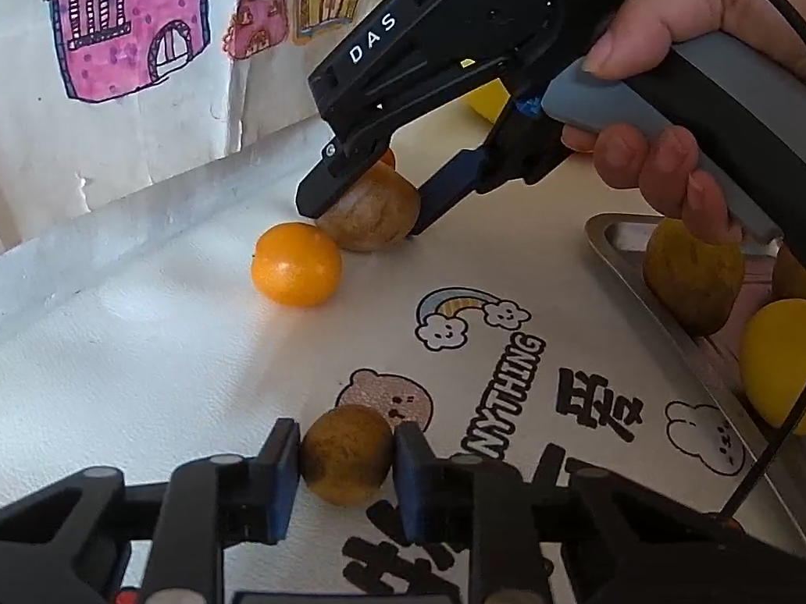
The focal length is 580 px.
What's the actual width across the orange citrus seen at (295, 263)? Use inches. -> Around 1.4 in across.
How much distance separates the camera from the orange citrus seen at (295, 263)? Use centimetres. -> Roughly 22.0 cm.
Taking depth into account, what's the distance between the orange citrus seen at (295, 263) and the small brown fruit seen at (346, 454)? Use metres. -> Best guess: 0.097 m.
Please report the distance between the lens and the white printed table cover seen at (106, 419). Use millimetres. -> Somewhere near 172 mm.
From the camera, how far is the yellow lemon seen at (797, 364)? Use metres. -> I'd estimate 0.177 m.
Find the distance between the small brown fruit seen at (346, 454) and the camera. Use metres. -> It's 0.139 m away.
